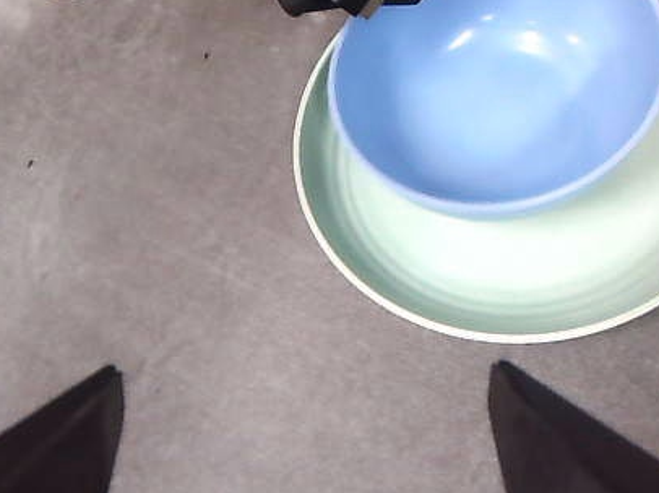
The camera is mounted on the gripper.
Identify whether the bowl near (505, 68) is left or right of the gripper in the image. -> Right.
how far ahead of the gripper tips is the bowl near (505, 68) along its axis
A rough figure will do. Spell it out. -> Twenty-six centimetres.
